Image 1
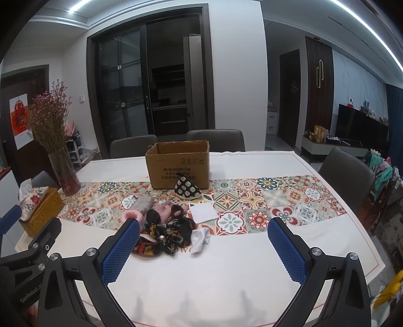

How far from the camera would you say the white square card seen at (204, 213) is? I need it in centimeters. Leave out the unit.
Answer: 48.1
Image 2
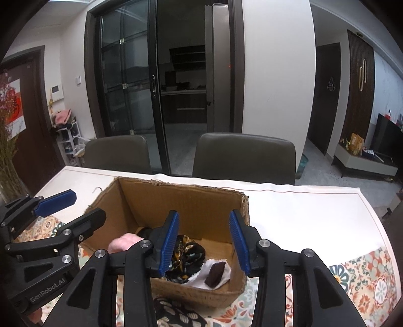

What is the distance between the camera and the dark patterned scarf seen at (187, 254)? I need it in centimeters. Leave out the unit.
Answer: 24.1
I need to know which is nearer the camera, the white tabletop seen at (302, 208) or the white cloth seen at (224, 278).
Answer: white cloth
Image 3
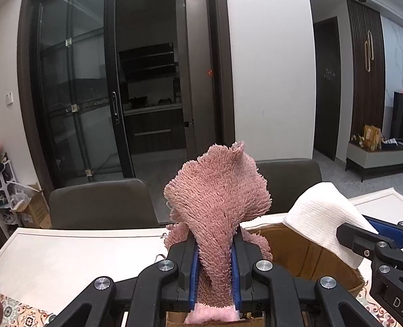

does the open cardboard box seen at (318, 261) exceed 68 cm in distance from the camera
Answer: no
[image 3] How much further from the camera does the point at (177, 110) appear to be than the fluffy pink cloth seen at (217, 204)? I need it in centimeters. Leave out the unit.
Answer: 300.2
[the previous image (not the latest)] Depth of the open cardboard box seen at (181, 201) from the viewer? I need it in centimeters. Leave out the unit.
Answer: 25.1
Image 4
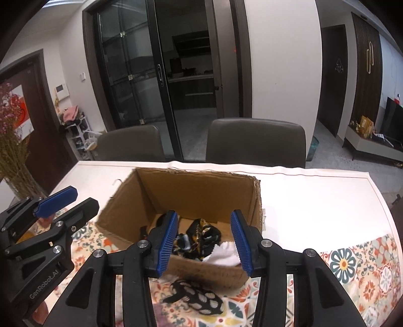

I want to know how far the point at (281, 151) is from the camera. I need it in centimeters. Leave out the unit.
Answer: 50.0
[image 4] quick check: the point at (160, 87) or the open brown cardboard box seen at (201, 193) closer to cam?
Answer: open brown cardboard box seen at (201, 193)
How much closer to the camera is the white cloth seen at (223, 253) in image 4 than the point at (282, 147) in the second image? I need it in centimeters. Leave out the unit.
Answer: 23.4
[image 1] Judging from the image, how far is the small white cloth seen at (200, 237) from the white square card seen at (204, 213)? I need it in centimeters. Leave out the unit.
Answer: 11.5
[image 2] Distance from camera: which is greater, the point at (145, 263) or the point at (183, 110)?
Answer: point at (183, 110)
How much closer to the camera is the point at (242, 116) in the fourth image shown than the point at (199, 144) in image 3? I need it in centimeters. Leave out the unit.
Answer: 31.3
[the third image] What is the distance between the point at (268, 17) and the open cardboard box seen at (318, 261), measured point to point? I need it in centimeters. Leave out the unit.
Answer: 133.9
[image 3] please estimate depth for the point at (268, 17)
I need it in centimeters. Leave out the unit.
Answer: 102.9
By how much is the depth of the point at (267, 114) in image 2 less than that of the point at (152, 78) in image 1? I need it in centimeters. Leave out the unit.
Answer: 201.3
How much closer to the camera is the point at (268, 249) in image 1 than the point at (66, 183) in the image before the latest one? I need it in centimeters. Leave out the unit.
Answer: 110.8
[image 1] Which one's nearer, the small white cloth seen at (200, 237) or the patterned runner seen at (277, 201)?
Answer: small white cloth
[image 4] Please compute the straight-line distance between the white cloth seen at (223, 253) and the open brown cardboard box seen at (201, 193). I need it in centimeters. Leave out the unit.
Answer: 12.1
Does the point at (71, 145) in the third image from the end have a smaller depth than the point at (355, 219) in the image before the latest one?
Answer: no
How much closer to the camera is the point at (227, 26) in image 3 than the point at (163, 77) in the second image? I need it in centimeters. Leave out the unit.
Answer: 179.0
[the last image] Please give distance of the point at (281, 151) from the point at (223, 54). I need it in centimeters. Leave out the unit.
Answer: 108.9
